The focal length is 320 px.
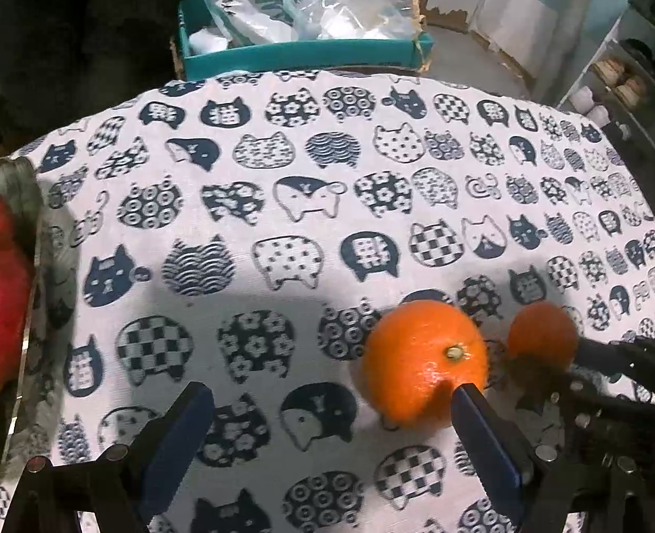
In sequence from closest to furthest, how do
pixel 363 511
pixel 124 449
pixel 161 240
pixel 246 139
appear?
pixel 124 449 → pixel 363 511 → pixel 161 240 → pixel 246 139

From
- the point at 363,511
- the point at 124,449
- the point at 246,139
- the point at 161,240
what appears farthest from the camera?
the point at 246,139

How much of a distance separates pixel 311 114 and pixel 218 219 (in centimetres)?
11.5

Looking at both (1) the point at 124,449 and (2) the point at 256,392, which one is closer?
(1) the point at 124,449

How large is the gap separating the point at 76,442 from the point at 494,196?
13.41 inches

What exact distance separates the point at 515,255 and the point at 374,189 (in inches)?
4.79

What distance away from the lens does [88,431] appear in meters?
0.114

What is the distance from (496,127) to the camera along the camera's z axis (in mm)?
269

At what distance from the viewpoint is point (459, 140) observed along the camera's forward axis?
256 millimetres

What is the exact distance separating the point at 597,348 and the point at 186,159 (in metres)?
0.284

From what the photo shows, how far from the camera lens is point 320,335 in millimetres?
169

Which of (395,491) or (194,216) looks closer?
(395,491)

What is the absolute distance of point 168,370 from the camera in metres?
0.133

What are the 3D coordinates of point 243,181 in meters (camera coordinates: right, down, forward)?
(-0.054, -0.055, 0.198)

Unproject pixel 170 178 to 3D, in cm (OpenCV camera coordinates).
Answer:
(-9.5, -5.5, 17.5)

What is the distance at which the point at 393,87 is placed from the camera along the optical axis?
24.7cm

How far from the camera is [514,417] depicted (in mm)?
161

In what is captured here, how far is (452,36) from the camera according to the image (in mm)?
1253

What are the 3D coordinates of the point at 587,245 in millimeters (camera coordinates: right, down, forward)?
(257, -28, 243)

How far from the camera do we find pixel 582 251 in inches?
9.41

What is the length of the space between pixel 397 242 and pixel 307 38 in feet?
1.154

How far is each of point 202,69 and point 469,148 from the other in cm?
30.7
